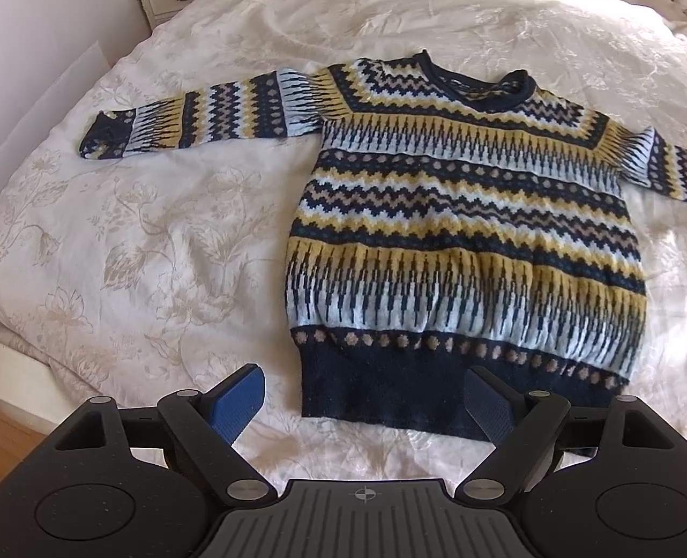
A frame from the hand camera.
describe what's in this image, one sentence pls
A patterned sweater in navy, mustard and pale blue or white is laid out on a cream floral bedspread, with a black gripper at the bottom of the view.
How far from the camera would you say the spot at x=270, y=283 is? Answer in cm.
37.1 centimetres.
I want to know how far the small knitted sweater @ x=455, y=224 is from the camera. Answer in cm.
38.3 centimetres.
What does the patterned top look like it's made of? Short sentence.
It looks like it's made of knitted yarn.
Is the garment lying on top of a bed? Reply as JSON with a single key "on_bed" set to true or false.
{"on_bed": true}
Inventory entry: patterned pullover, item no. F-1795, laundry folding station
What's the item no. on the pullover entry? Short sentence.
The item number is F-1795.
